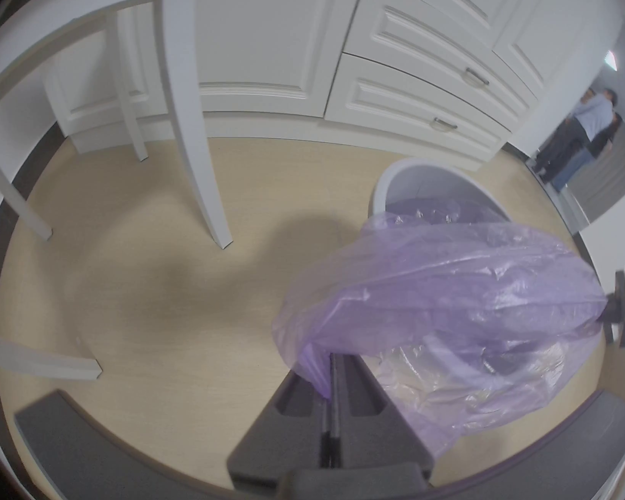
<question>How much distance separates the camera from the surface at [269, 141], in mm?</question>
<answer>approx. 514 mm</answer>
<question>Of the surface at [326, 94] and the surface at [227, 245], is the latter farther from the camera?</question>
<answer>nope</answer>
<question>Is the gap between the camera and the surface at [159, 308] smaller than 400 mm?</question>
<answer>yep</answer>
